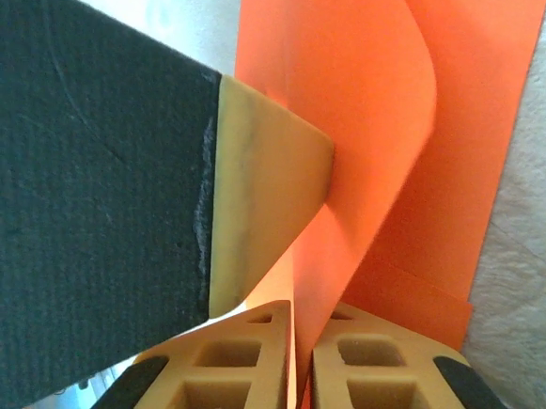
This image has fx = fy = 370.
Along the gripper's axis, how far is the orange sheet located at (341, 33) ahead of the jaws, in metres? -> 0.026
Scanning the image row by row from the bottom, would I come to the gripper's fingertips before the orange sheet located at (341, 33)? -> yes
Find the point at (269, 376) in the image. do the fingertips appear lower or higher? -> higher
